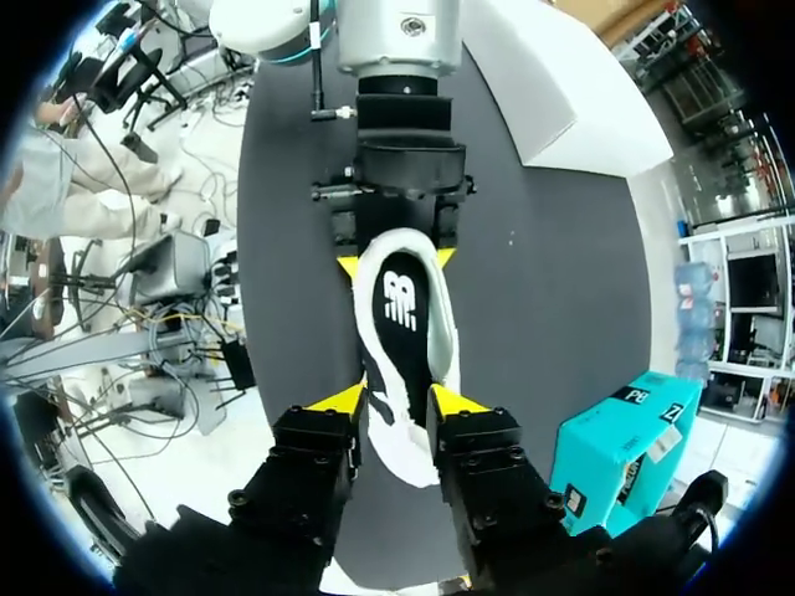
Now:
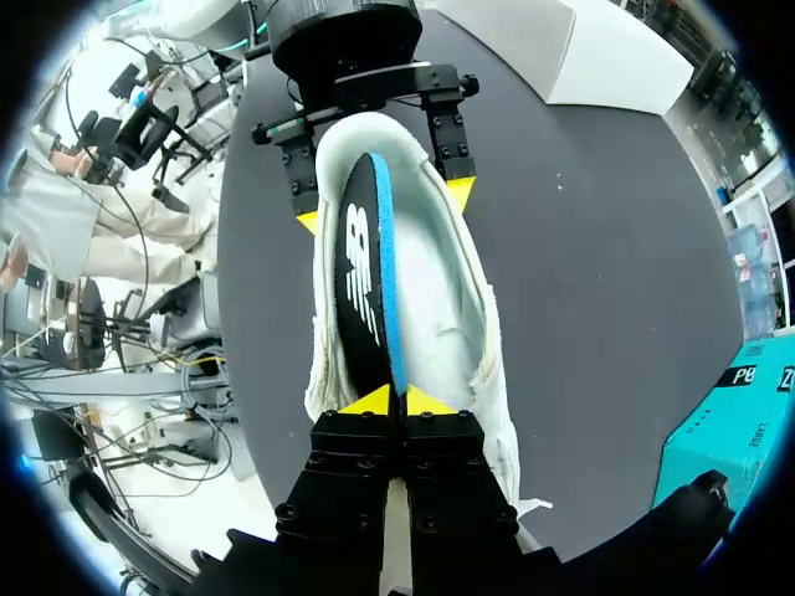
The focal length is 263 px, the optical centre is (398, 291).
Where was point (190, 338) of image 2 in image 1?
[158, 295]
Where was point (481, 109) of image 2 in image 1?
[469, 164]
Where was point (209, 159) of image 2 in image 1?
[184, 108]
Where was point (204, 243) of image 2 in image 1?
[170, 196]
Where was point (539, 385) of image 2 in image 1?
[469, 371]
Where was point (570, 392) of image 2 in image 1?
[489, 378]
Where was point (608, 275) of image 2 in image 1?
[528, 307]
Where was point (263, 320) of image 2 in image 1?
[285, 312]
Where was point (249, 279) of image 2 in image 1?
[272, 279]
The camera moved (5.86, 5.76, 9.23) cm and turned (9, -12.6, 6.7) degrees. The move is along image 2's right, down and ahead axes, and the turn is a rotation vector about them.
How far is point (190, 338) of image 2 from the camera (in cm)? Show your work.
Match in image 1: (158, 295)
Lens distortion: too large to triangulate
Depth by eye: about 73.2 cm
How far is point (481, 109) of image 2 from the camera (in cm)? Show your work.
Match in image 1: (469, 164)
Lens distortion: too large to triangulate
Depth by eye: about 22.1 cm
